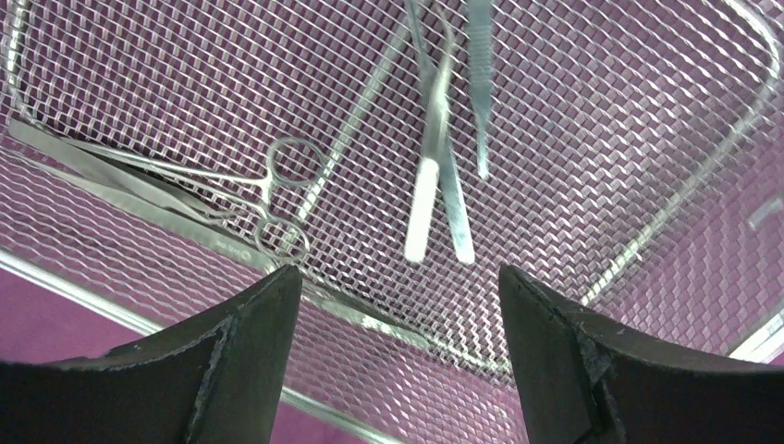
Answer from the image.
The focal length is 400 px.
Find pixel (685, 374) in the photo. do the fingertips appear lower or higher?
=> Higher.
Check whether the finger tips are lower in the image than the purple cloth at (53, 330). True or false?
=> False.
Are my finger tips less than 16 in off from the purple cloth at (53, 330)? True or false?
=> True.
